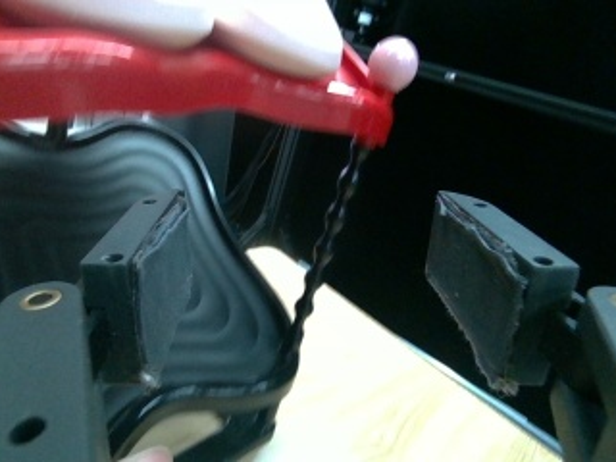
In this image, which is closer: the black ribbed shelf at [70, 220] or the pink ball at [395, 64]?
the pink ball
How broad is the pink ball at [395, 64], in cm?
I'd say 3.1 cm.
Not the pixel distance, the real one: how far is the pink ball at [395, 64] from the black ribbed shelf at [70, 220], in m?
Roughly 0.264 m in a straight line.
